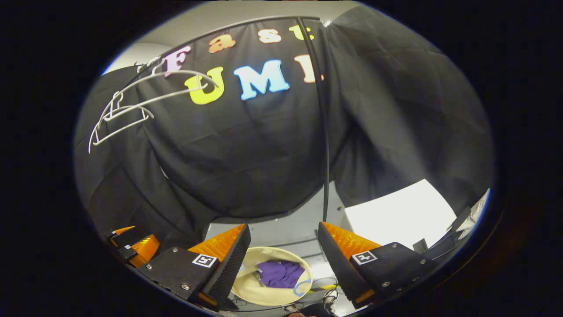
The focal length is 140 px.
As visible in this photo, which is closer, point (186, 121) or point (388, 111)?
point (388, 111)

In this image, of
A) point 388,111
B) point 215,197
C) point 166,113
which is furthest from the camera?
point 215,197

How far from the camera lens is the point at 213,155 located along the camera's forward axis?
3.199 ft

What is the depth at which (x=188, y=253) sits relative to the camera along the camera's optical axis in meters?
0.09

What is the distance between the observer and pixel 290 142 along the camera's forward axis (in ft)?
3.60

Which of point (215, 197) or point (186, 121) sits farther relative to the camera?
point (215, 197)

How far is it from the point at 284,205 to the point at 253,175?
50.8 centimetres

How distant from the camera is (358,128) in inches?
38.87

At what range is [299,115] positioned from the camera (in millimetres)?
1042

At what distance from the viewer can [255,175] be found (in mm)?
1123

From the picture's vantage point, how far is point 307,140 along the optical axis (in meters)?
1.13

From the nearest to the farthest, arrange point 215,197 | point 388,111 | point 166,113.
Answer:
point 388,111, point 166,113, point 215,197

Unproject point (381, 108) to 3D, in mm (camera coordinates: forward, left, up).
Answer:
(684, -632, 388)

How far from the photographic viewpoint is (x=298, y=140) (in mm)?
1112

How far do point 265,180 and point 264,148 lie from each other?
309 mm

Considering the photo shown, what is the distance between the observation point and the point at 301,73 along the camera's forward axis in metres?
0.94

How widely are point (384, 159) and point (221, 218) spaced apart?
1552 millimetres

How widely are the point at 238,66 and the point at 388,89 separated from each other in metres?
1.07

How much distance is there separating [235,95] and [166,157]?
0.77 meters

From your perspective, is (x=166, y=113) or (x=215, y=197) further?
(x=215, y=197)

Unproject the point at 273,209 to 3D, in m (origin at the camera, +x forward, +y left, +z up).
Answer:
(1.323, 0.089, -0.534)

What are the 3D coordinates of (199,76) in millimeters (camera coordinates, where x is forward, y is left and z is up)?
(746, 627, 730)

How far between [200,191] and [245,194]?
0.40 metres
